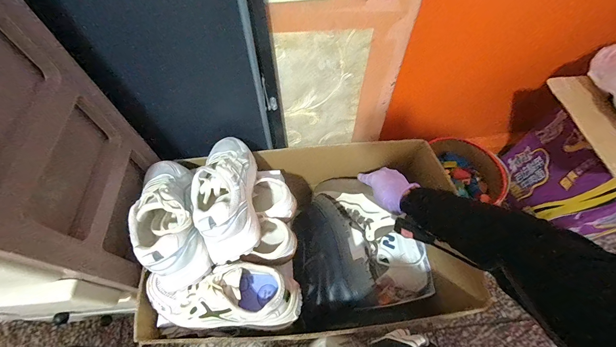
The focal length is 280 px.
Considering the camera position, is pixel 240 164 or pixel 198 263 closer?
pixel 198 263

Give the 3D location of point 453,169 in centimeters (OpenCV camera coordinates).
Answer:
(39.5, -1.0, 75.1)

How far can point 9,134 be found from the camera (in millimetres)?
305

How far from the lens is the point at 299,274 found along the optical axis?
0.582 meters

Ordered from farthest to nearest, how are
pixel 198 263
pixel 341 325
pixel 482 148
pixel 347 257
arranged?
pixel 482 148
pixel 341 325
pixel 347 257
pixel 198 263

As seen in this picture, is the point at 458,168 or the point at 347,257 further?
the point at 458,168

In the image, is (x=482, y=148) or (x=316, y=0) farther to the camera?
(x=482, y=148)

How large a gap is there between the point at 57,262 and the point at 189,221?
0.150 m

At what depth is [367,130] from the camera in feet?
2.090

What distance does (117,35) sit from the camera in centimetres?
42.0

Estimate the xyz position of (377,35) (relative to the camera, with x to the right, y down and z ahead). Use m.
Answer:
(0.111, -0.220, 0.443)

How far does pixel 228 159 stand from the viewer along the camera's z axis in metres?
0.478

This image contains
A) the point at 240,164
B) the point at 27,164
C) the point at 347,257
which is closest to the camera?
the point at 27,164

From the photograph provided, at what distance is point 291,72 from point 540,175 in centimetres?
73.1

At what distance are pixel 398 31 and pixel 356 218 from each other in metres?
0.426

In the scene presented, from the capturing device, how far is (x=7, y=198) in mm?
285

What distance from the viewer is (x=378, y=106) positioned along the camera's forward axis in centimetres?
57.9

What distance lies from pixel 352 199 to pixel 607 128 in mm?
505

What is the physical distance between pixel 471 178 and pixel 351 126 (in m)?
0.380

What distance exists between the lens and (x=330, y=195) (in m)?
0.705

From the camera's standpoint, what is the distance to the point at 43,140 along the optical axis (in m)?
0.340

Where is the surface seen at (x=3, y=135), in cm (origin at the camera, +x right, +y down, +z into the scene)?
(-32.9, -4.1, 29.8)

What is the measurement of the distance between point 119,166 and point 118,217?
8.7 cm
